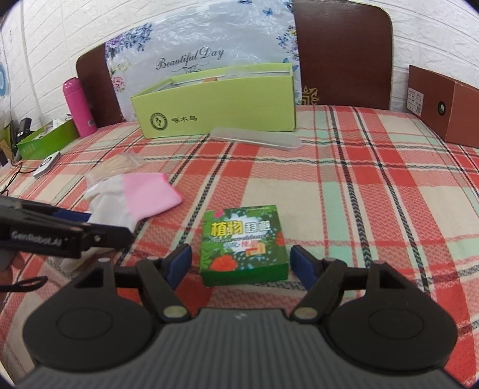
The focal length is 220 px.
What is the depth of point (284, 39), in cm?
36.3
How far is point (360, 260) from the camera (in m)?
0.15
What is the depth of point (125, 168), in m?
0.30
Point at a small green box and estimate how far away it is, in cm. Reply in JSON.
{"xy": [242, 244], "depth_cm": 14.0}
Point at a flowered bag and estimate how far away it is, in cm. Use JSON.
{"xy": [191, 57], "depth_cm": 42.3}
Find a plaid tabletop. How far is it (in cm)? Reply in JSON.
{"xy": [374, 167], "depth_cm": 23.6}
